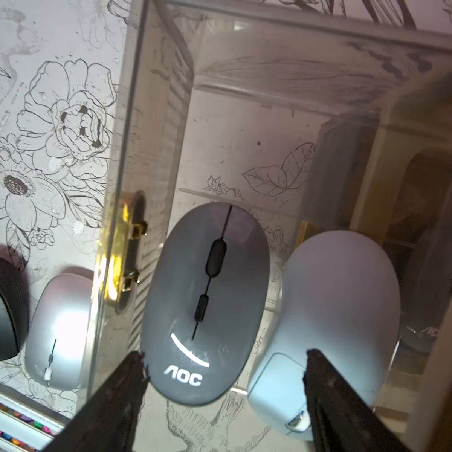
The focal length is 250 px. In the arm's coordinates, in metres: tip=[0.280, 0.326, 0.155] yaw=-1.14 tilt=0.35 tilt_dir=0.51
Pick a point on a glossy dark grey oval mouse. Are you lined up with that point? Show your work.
Glossy dark grey oval mouse: pixel (208, 287)
Where the gripper would land: (227, 326)
Gap right in the image: about -0.010 m
Gap up in the image: about 0.018 m
Image right, in the arm's axes = (cos(yaw), sin(yaw)) = (cos(-1.14), sin(-1.14)) = (0.418, -0.909)
Image up, in the arm's axes = (-sin(yaw), cos(yaw)) = (0.909, 0.418)
Move = gap right * image right + gap up * image up = -0.010 * (0.418, -0.909) + 0.018 * (0.909, 0.418) = (0.012, 0.017) m
Goal = tip + move = (0.280, 0.326) + (0.012, 0.017) = (0.292, 0.343) m
Length of the move = sqrt(0.012^2 + 0.017^2) = 0.021 m
Lined up (within 0.02 m)? 0.021 >= 0.02, so no
